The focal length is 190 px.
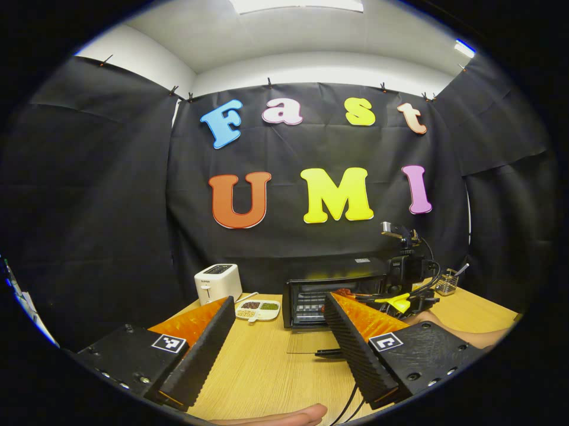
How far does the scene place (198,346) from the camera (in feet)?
0.209

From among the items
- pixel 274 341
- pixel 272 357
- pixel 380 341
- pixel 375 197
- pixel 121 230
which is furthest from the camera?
pixel 375 197

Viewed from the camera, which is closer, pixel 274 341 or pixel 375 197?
pixel 274 341

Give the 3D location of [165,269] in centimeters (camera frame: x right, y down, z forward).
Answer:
(-60.9, 32.8, 79.5)

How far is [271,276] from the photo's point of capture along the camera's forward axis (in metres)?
0.856

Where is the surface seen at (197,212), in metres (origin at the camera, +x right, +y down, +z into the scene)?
(-0.446, -0.003, 0.903)

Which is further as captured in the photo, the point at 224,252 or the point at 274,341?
the point at 224,252

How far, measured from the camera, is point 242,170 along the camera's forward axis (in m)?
0.948

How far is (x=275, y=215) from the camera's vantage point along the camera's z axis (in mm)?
901

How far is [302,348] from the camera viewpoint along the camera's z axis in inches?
14.97

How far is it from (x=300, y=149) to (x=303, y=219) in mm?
416

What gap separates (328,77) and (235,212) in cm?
133.2

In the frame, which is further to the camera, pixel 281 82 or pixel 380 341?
pixel 281 82

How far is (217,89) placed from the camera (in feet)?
3.648

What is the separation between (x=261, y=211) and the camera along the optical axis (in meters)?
0.908

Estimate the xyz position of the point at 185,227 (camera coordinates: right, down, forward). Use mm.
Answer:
(-518, 84, 892)

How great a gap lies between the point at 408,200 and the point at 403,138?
1.425ft

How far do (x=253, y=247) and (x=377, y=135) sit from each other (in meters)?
0.976

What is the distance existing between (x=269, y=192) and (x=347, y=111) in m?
0.734

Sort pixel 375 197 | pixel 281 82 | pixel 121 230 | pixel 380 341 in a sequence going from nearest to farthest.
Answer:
pixel 380 341
pixel 121 230
pixel 375 197
pixel 281 82

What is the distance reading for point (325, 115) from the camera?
958mm

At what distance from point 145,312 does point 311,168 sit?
1186 millimetres

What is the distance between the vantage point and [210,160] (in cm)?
96.0
